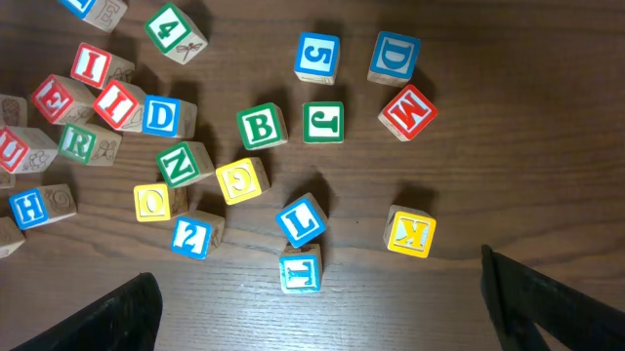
Relative to the end effector, the yellow block seen at (x=413, y=225) falls on the right.
The gap between the jaw tips and the blue block seen at (x=29, y=211) is about 11.6 inches.
The yellow block seen at (x=413, y=225) lies ahead of the gripper tips, along the gripper axis, by 4.9 inches.
